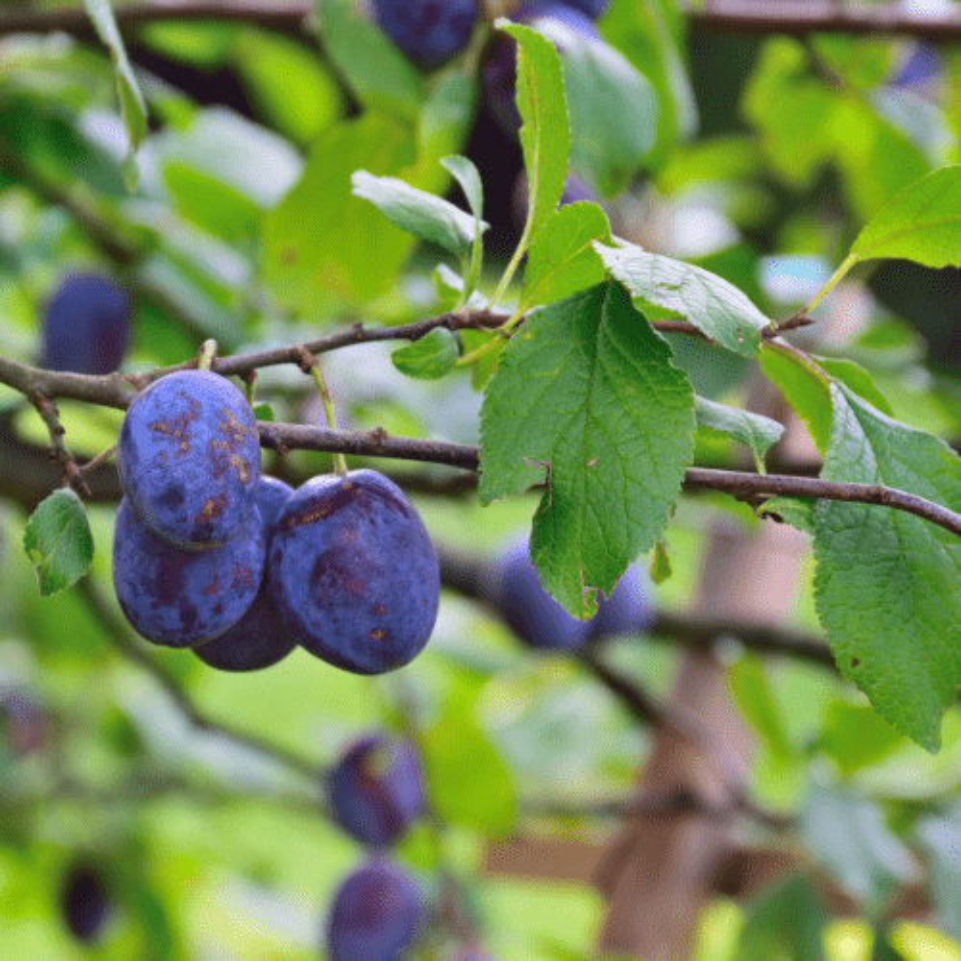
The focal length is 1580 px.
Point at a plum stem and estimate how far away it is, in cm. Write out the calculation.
Pixel: (327, 404)
Endpoints: (308, 350), (344, 475)
Span in the image = sqrt((344 - 308)^2 + (475 - 350)^2) = 130 px
Actual span ≈ 2.6 cm
Depth = focal length * actual span / span in the image = 1580 * 2.6 / 130 = 31.6 cm
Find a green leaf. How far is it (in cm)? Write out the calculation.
Pixel: (589, 437)
Endpoints: (585, 614), (592, 287)
Span in the image = sqrt((592 - 585)^2 + (614 - 287)^2) = 327 px
Actual span ≈ 6.4 cm
Depth = focal length * actual span / span in the image = 1580 * 6.4 / 327 = 30.9 cm
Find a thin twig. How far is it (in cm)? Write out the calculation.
Pixel: (58, 443)
Endpoints: (35, 391), (85, 496)
Span in the image = sqrt((85 - 35)^2 + (496 - 391)^2) = 116 px
Actual span ≈ 2.4 cm
Depth = focal length * actual span / span in the image = 1580 * 2.4 / 116 = 32.7 cm
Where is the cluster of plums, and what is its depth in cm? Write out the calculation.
Pixel: (260, 544)
Endpoints: (118, 456), (425, 640)
Span in the image = sqrt((425 - 118)^2 + (640 - 456)^2) = 358 px
Actual span ≈ 7.3 cm
Depth = focal length * actual span / span in the image = 1580 * 7.3 / 358 = 32.2 cm
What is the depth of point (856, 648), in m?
0.32
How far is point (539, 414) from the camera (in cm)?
31.0
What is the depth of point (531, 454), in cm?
31.0
